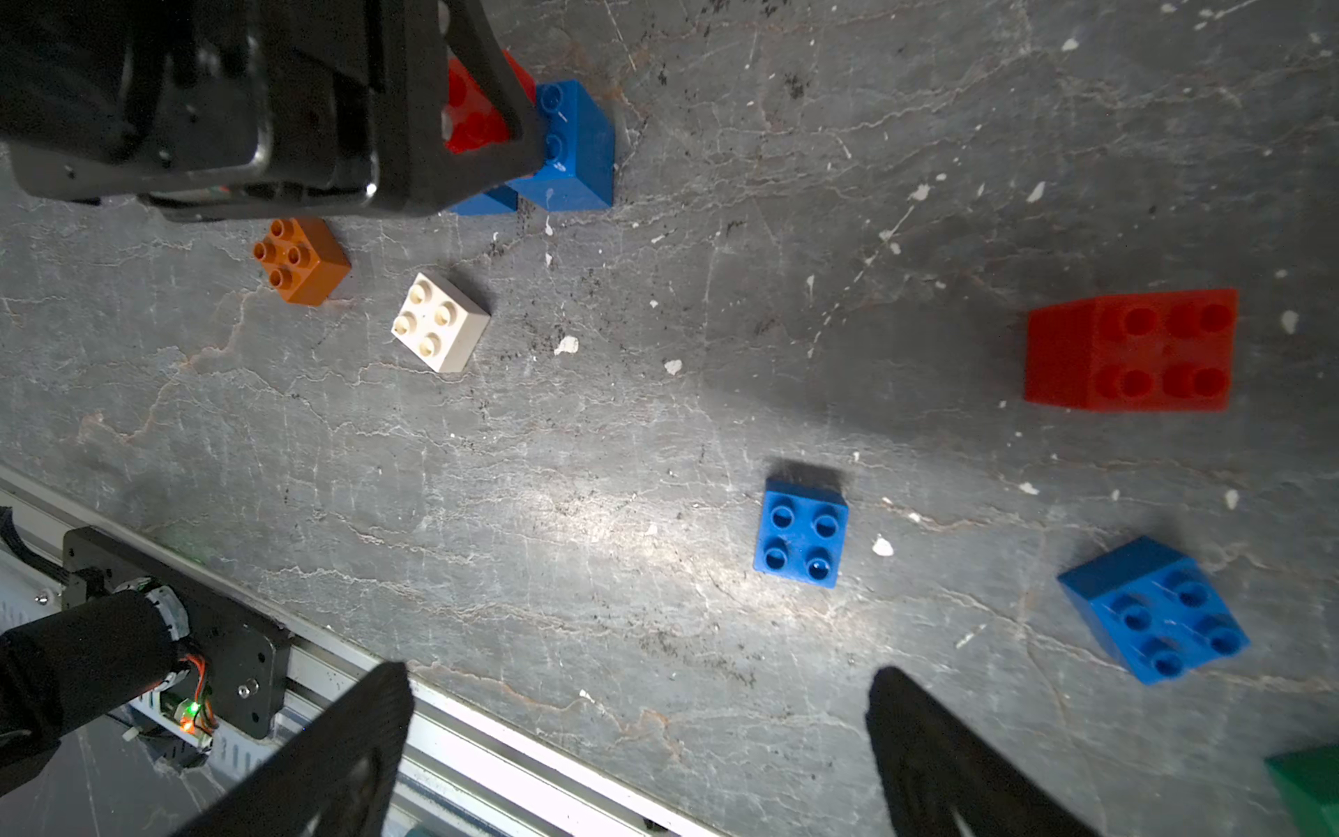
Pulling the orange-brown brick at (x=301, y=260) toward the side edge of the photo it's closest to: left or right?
left
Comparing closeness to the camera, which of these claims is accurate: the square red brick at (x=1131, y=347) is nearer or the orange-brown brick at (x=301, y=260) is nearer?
the square red brick is nearer
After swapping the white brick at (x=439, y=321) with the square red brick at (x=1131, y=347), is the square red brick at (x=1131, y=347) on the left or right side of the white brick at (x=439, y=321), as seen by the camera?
left
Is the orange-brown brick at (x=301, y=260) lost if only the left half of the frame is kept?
no
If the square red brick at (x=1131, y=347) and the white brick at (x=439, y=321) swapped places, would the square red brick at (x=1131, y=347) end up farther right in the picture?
no
